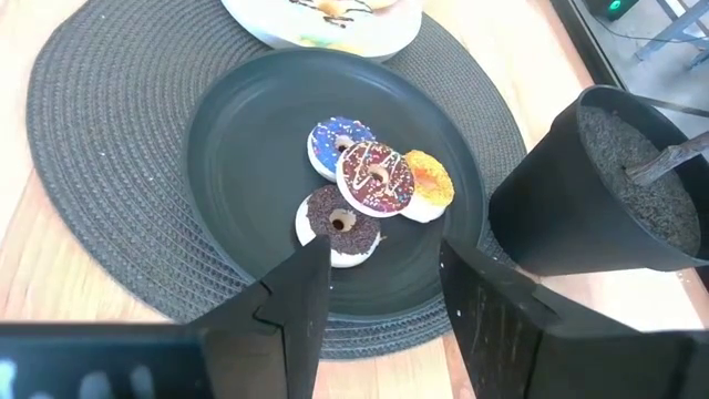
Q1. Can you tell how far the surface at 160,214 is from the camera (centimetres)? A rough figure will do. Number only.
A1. 20

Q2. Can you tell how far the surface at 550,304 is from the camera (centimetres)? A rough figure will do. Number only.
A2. 7

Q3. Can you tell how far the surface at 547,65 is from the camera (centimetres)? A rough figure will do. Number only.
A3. 43

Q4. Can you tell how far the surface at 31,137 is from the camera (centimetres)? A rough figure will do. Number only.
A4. 20

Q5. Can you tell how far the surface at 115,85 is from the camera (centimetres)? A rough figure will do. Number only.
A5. 23

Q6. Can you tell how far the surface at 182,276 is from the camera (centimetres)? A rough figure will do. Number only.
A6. 19

